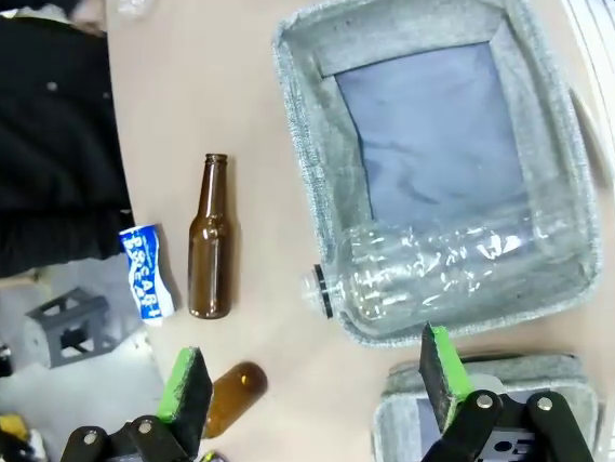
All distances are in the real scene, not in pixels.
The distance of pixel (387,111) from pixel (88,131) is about 43 centimetres.
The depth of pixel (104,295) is 189 centimetres.
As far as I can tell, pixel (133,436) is 9 centimetres from the camera.
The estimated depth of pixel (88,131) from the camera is 51 centimetres.
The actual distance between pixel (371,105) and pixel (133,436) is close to 36 centimetres.
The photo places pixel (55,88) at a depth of 46 centimetres.
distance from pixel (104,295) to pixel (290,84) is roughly 197 centimetres
